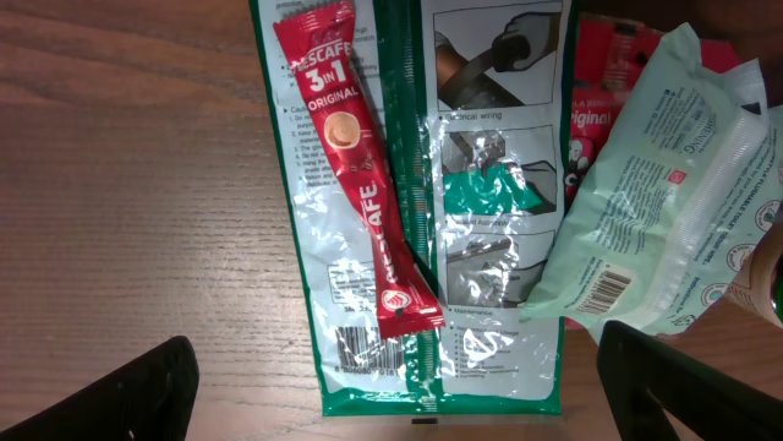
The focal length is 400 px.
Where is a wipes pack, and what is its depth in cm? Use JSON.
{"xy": [649, 232], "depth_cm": 16.4}
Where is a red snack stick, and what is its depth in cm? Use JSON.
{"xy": [316, 32], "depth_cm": 16.1}
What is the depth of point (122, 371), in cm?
7.4
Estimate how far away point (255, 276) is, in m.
0.213
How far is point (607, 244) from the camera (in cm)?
16.4
